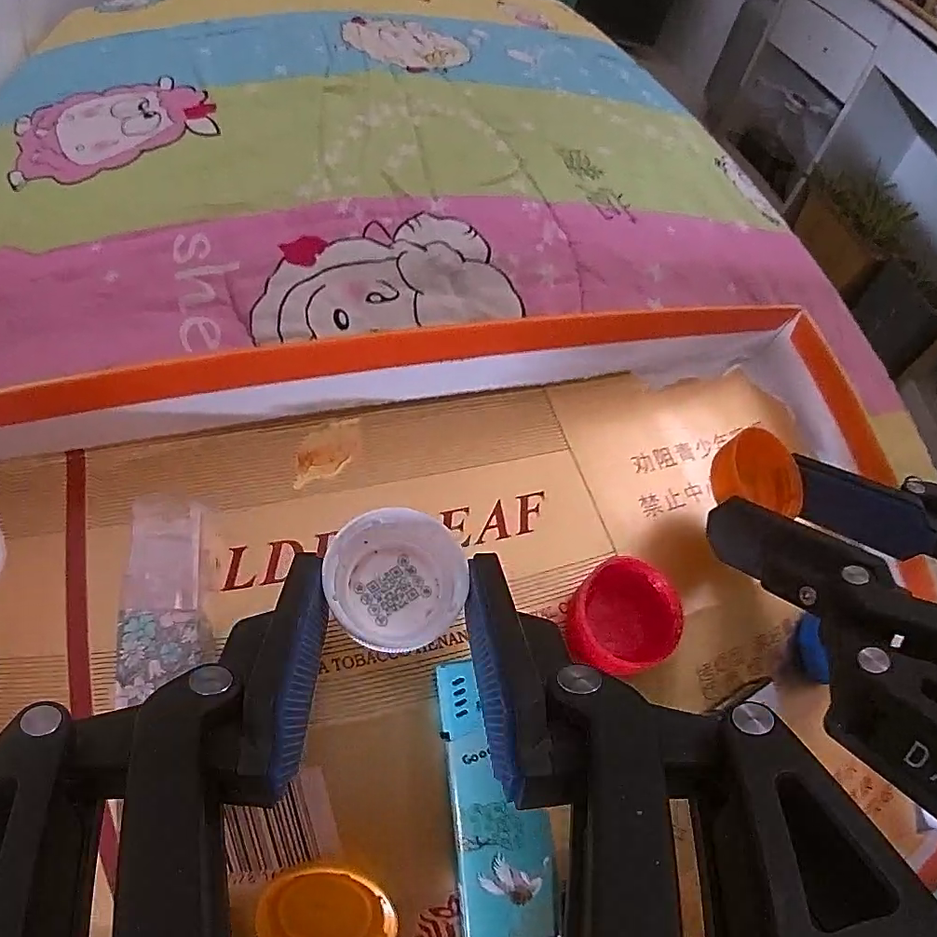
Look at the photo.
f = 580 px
Suppose the red cap at pixel (626, 613) and the white cap at pixel (395, 577) swapped spots. In the image, which side of the white cap at pixel (395, 577) would the red cap at pixel (626, 613) then be on: right or left?
[A] right
[B] left
B
Which way does the red cap at pixel (626, 613) slide in the picture if it's pulled away from the white cap at pixel (395, 577), right or left?
[A] left
[B] right
B
